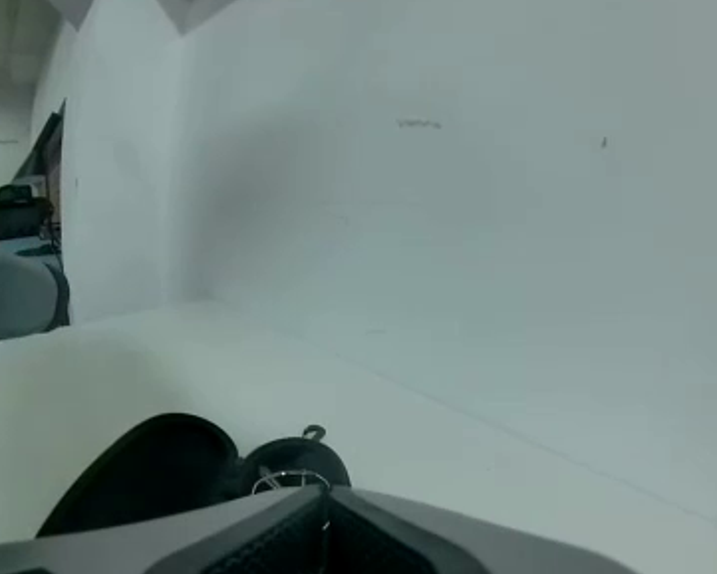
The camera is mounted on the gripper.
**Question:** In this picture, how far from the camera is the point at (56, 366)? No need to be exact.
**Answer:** 25 centimeters

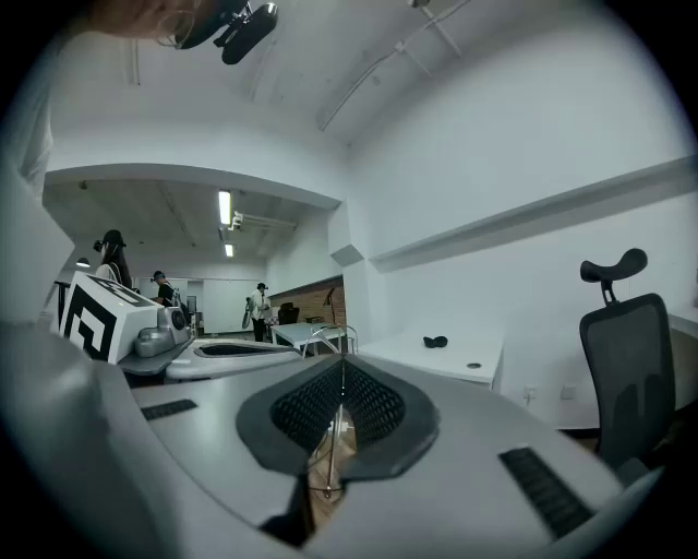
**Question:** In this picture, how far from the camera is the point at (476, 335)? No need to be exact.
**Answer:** 94 centimeters

